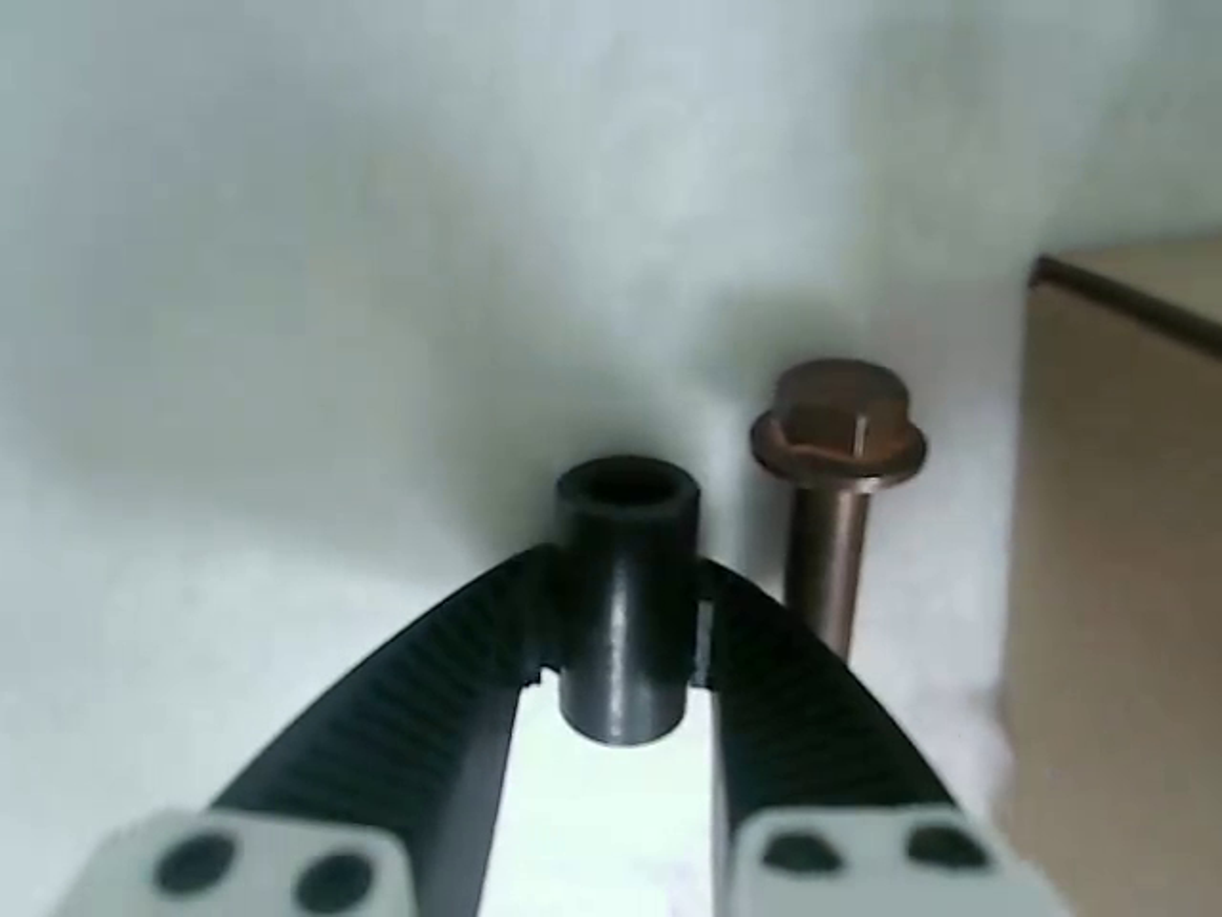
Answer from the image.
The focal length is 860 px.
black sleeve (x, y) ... <625, 652>
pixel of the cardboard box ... <1127, 575>
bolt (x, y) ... <839, 501>
